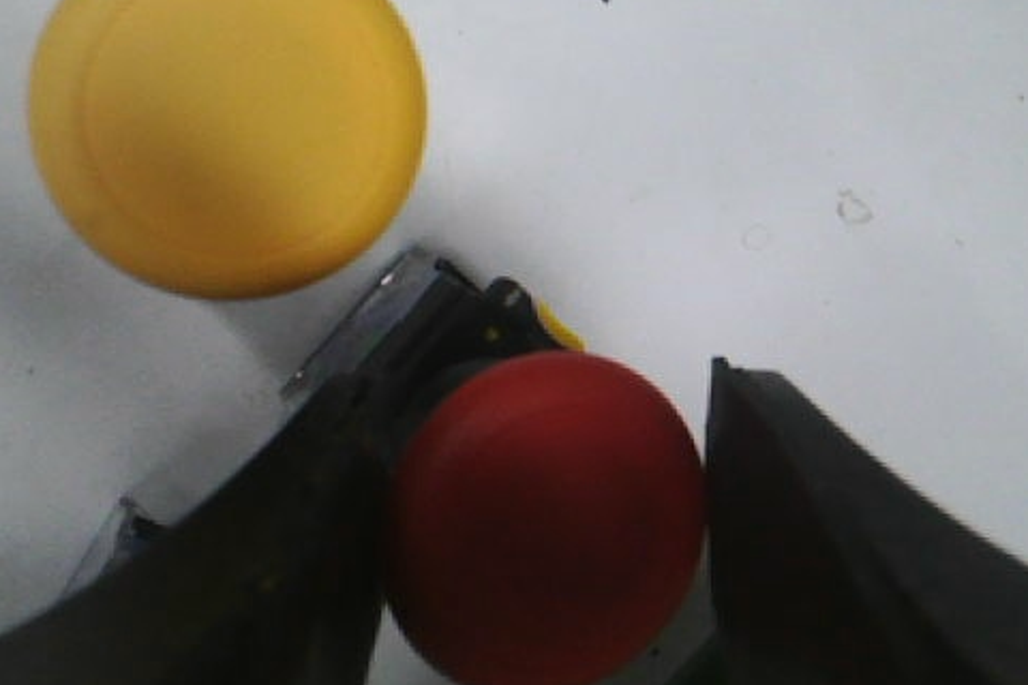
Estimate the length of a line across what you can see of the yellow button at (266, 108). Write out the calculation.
Real size ≈ 3.7 cm
Edges: (31, 108), (425, 108)
Size in pixels = 425 − 31 = 394 px
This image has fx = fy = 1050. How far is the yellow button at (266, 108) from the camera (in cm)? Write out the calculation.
Depth = focal length × real size / size in pixels = 1050 × 3.7 / 394 = 9.9 cm
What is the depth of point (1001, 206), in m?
0.23
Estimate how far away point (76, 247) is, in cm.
16.9
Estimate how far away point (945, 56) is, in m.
0.22
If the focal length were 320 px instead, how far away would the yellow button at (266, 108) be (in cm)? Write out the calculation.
Depth = focal length × real size / size in pixels = 320 × 3.7 / 394 = 3.0 cm
